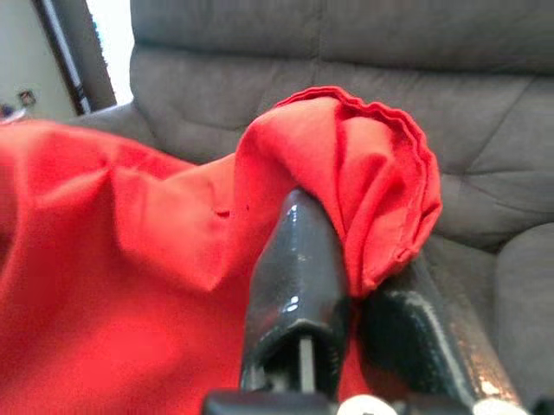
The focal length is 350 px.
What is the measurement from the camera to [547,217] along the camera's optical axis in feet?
2.033

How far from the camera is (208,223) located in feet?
0.373

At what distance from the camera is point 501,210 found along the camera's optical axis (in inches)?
25.63

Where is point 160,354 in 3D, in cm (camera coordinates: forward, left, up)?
(10.8, 3.6, -4.7)

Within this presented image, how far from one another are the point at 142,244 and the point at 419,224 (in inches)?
3.14

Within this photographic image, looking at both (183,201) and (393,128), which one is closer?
(393,128)

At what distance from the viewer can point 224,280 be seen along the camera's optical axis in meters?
0.102

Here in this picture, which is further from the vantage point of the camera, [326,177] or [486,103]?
[486,103]

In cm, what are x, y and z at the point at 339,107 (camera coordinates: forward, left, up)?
(8.1, -1.5, 2.2)

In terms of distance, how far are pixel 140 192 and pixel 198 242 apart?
0.089 feet

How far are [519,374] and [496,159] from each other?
38.4 centimetres

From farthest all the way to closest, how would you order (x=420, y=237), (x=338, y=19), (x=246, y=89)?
(x=246, y=89)
(x=338, y=19)
(x=420, y=237)

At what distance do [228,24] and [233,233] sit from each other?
0.916 m

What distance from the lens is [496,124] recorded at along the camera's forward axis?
2.106ft

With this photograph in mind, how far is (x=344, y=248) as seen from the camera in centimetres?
6.1

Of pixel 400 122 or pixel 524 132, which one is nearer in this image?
pixel 400 122

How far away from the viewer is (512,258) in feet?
1.997

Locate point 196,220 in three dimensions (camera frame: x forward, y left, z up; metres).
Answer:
(0.113, 0.026, -0.006)

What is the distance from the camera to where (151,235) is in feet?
0.348

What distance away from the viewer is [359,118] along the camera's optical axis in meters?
0.077

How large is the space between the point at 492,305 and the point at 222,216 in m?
0.600

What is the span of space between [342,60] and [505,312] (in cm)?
59.4

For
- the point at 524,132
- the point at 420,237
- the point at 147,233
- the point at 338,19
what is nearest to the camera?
the point at 420,237
